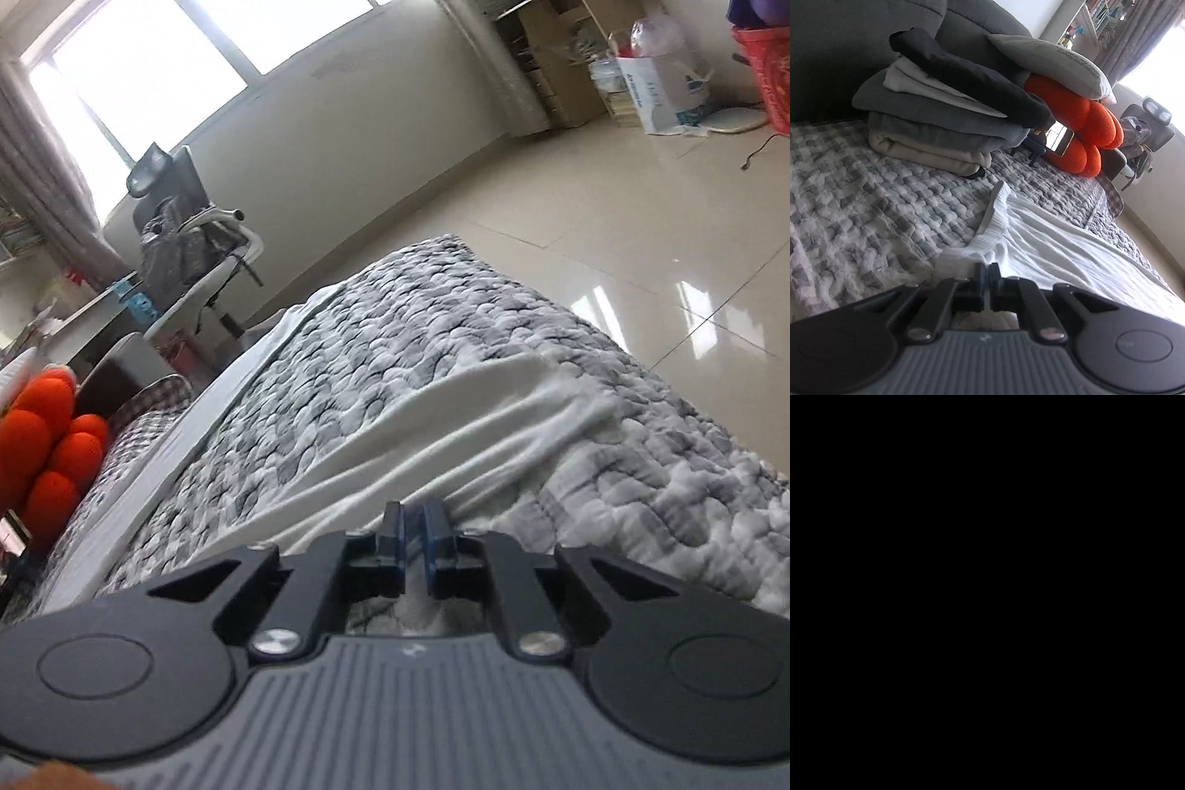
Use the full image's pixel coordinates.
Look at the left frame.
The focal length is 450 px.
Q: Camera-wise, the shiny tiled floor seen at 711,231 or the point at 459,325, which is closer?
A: The point at 459,325 is nearer.
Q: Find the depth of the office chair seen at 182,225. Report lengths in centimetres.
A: Somewhere near 139.3 centimetres.
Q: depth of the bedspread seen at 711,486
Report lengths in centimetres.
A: Looks like 11.4 centimetres.
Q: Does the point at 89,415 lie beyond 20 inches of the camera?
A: yes
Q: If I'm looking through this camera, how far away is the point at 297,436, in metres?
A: Around 0.269 metres.
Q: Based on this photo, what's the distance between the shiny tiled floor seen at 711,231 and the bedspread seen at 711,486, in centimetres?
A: It comes to 98.0 centimetres.
